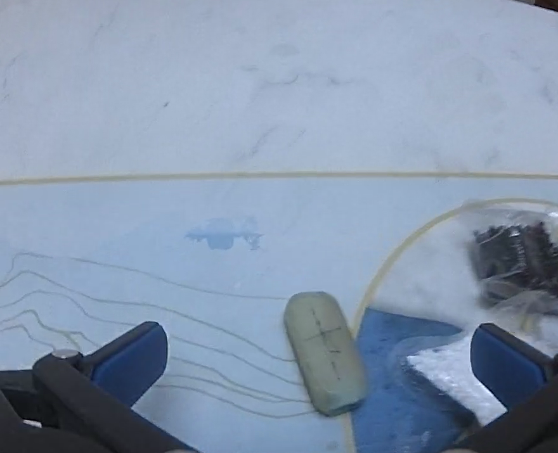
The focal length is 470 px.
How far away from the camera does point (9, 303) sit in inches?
7.65

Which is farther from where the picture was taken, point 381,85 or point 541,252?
point 381,85

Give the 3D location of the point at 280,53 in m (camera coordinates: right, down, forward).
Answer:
(0.000, -0.126, 0.330)

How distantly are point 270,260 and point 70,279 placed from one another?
0.096m

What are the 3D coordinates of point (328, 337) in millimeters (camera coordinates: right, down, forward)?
(19, 43, 181)

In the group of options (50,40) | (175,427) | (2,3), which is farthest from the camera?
(2,3)

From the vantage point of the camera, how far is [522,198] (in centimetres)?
25.8

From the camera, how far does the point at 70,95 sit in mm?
288

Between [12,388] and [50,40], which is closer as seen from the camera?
[12,388]

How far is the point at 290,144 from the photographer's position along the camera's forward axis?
27.1 cm

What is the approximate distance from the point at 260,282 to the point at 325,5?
0.286 m

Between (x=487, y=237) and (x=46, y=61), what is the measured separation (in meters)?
0.325

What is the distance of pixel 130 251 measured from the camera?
218 millimetres

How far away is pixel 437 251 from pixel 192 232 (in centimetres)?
12.2

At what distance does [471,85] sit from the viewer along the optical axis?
32.9 centimetres

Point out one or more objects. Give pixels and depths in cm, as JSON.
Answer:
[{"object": "green bar", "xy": [326, 362], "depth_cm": 17.6}]

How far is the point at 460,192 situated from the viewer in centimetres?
25.7

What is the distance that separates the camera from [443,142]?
28.4 cm
